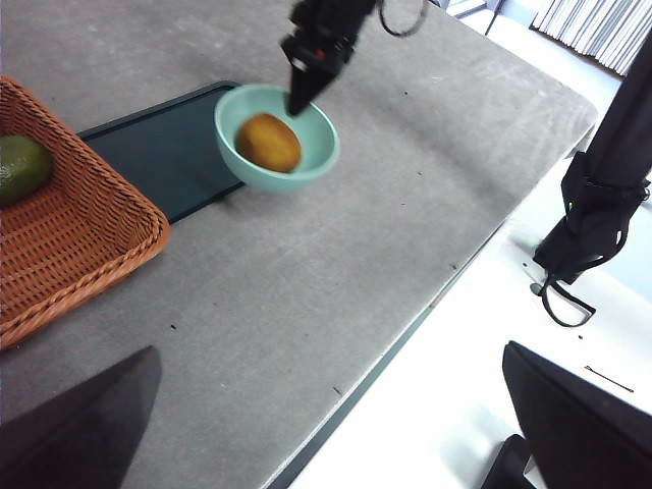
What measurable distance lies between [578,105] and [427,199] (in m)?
0.495

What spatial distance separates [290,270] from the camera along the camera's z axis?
1.591 ft

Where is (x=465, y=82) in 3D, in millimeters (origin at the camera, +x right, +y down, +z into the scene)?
(238, -297, 844)

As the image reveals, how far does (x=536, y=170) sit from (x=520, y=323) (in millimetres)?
308

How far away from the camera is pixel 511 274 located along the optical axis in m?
0.557

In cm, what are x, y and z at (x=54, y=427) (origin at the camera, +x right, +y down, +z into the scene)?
(-5.0, 3.3, 8.3)

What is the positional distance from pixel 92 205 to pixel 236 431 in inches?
9.88

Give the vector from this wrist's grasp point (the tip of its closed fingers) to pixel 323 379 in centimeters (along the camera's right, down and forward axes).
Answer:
(-1.0, 9.2, 29.5)

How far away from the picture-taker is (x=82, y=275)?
0.417 metres

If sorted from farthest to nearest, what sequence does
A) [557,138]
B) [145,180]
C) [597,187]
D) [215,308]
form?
[557,138], [145,180], [597,187], [215,308]

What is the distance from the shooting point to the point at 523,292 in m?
0.541

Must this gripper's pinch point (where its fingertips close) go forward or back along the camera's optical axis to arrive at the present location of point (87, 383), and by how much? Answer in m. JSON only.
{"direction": "back", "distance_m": 0.023}

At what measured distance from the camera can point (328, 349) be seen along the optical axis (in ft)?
1.437

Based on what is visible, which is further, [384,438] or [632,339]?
[632,339]

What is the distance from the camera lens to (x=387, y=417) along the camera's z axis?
0.409 m

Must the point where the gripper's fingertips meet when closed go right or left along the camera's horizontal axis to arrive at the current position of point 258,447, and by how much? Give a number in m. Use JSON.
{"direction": "left", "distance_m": 0.061}

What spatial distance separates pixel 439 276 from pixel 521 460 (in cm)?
20.7

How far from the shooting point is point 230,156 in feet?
1.533

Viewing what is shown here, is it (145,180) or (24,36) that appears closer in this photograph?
(145,180)

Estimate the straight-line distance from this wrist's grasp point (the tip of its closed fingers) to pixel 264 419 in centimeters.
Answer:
29.1

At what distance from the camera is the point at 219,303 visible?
44.1 cm

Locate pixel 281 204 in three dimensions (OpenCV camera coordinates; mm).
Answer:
(-61, -48, 541)

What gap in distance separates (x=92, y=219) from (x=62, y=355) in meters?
0.134

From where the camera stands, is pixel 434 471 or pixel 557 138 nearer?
pixel 434 471

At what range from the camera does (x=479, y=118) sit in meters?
0.775

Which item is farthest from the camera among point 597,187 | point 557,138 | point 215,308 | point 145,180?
point 557,138

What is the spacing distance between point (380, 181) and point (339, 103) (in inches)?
6.64
